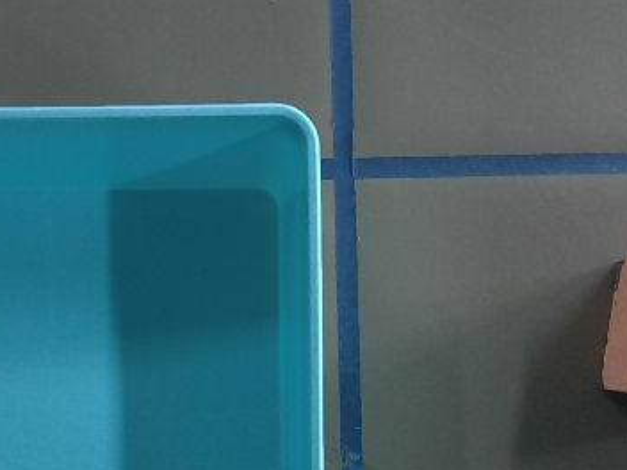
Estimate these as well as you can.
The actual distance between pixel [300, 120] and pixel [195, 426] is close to 15.6 cm.
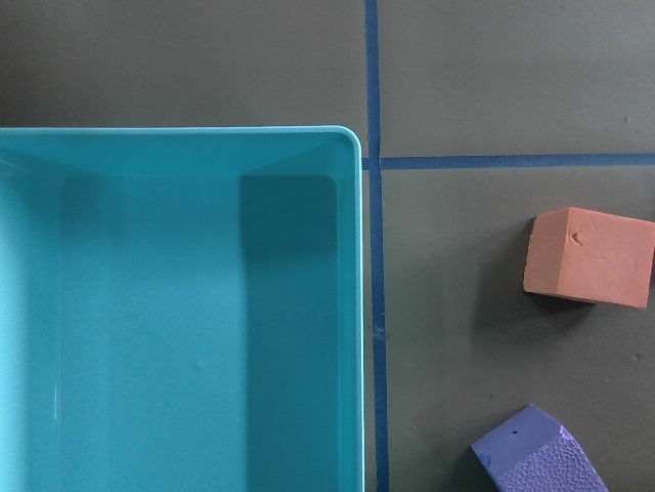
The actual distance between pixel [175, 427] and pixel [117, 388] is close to 5.4 cm.
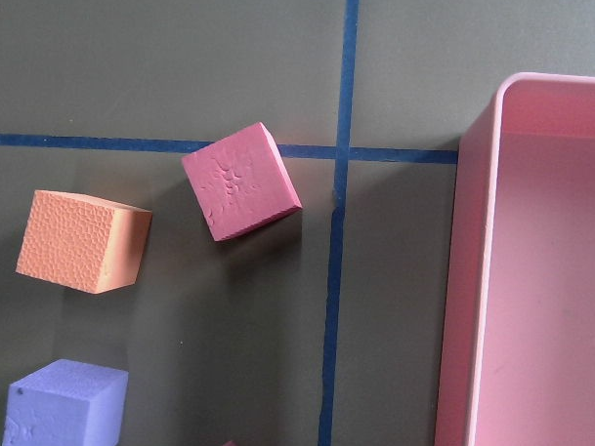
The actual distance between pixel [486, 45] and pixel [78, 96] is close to 32.5 cm.
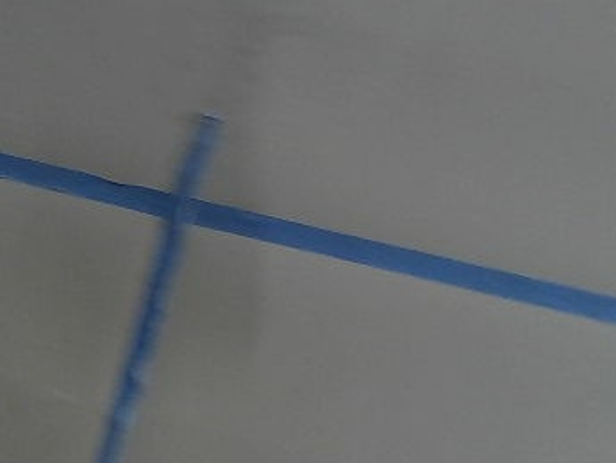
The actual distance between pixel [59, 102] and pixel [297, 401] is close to 14.5 cm.
